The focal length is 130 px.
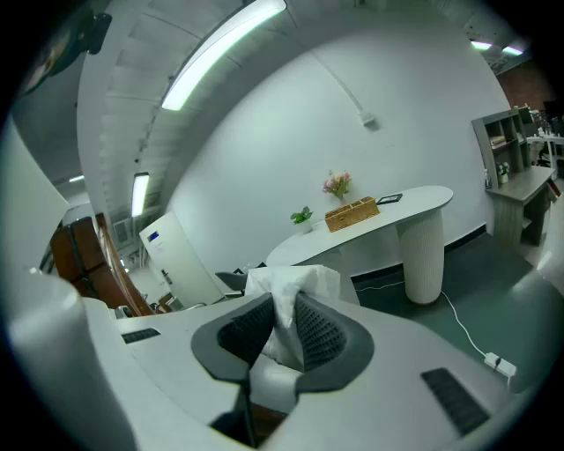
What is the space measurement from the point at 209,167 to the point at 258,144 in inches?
30.31

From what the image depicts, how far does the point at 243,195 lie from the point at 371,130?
1368 mm

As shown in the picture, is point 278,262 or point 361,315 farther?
point 278,262

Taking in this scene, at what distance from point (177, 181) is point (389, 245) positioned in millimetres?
3055

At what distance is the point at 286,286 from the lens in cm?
10.0

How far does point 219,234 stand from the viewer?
179.3cm

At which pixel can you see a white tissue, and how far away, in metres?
(286, 295), 0.099 metres

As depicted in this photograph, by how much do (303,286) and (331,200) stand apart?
44.42 inches

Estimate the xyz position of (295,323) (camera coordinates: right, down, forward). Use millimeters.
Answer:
(9, 81, 97)

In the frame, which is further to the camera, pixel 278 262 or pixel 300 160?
pixel 300 160

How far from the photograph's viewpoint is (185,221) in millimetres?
2067

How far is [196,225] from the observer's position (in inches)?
77.35

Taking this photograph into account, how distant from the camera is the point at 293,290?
0.099 metres

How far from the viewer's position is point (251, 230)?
1.539 metres

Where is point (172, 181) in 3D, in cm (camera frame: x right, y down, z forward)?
(-200.7, -80.8, 188.7)

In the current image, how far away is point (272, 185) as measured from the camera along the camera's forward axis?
1265mm

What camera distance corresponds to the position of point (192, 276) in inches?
91.16

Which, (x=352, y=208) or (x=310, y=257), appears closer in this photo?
(x=310, y=257)
